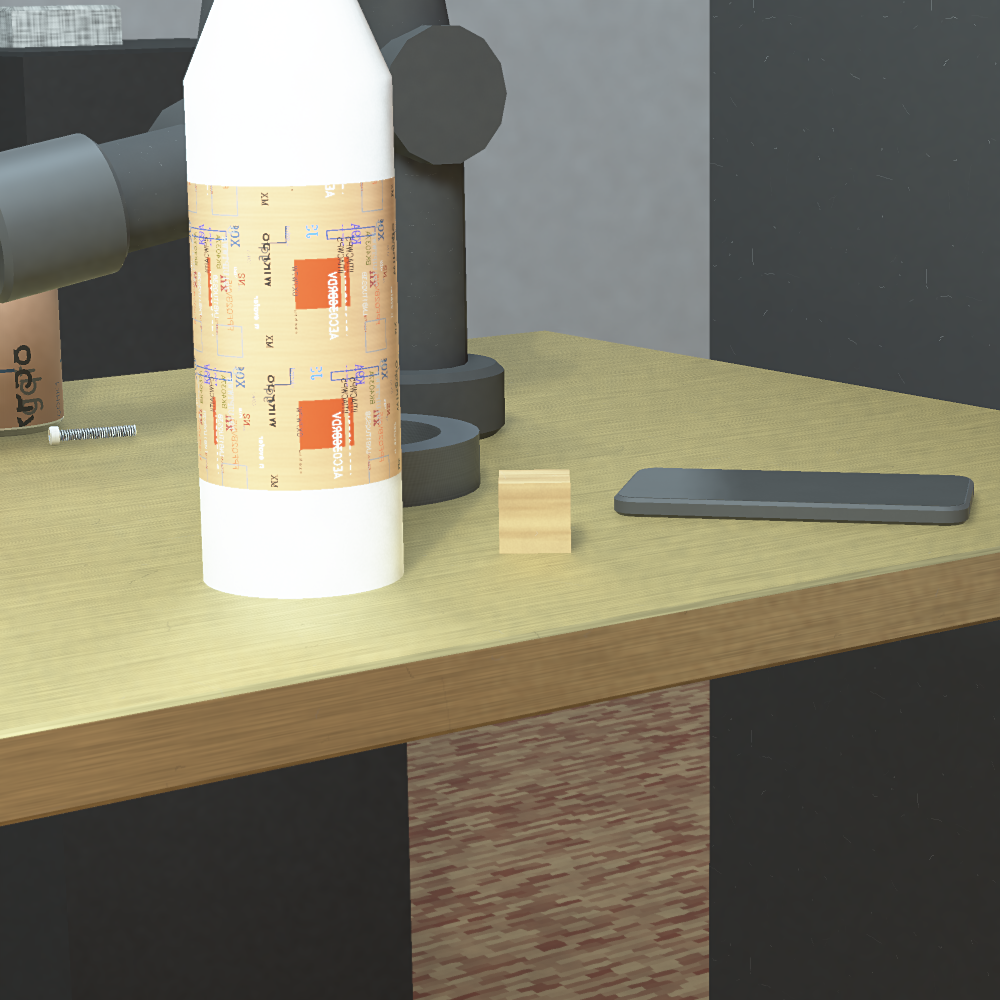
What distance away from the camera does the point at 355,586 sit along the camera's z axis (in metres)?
0.94

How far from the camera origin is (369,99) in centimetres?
91.3

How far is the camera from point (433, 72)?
120.9 cm

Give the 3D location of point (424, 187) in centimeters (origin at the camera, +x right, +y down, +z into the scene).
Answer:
(-3.6, -15.0, 122.9)

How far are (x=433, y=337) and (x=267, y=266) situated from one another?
0.34 meters

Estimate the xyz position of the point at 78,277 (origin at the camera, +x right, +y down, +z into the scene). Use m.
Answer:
(-0.191, -0.101, 1.157)

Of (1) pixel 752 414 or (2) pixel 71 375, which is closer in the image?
(1) pixel 752 414

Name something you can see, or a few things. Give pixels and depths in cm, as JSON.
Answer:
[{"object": "bolt", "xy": [89, 433], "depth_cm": 125.9}, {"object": "phone", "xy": [797, 496], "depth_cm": 106.2}]

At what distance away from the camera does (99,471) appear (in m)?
1.19

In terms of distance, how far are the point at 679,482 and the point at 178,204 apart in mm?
268

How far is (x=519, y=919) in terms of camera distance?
125.18 inches

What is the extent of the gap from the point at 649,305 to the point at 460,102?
3425 mm

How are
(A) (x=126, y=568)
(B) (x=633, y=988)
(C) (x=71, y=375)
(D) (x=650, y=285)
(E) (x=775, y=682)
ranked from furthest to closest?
1. (D) (x=650, y=285)
2. (B) (x=633, y=988)
3. (C) (x=71, y=375)
4. (E) (x=775, y=682)
5. (A) (x=126, y=568)

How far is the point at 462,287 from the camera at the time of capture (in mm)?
1254

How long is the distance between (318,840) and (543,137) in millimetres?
2147

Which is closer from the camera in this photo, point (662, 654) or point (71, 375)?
point (662, 654)

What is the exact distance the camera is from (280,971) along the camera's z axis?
2599mm

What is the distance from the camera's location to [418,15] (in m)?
1.21
